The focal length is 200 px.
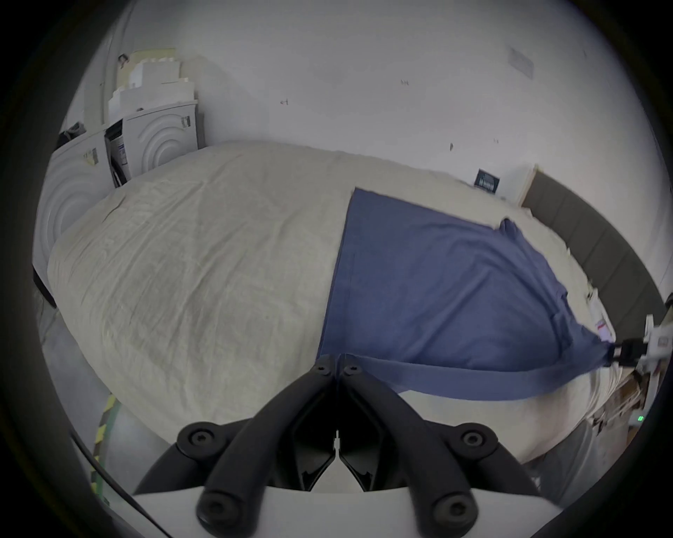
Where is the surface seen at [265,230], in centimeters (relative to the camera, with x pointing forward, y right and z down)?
(31.1, -11.8, -6.5)

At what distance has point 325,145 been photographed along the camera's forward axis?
100.4cm

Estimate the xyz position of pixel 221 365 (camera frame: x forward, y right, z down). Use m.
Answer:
(0.156, -0.112, 0.093)

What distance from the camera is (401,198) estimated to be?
19.13 inches

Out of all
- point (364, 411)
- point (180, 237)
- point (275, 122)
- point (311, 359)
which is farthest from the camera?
point (275, 122)

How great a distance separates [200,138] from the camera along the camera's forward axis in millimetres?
969

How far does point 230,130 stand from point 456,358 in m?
1.535

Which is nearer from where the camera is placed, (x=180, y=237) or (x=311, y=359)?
(x=311, y=359)

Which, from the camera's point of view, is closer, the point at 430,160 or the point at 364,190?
the point at 364,190

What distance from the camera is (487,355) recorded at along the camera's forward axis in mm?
195

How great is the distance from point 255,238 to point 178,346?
0.640ft

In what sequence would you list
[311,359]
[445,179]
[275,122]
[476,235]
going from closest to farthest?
1. [311,359]
2. [476,235]
3. [445,179]
4. [275,122]

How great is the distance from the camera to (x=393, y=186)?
21.86 inches

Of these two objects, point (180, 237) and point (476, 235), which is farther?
point (476, 235)

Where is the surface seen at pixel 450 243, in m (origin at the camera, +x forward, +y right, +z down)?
(0.357, 0.229, -0.052)

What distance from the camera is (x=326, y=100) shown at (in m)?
0.823

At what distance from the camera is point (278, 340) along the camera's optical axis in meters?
0.187

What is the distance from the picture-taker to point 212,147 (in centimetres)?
84.7

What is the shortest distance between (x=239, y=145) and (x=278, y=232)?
3.136 ft

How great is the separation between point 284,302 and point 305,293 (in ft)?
0.092

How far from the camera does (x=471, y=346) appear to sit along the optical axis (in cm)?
20.4

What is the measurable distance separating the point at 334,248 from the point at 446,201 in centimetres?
46.3

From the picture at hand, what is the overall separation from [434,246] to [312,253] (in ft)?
0.733
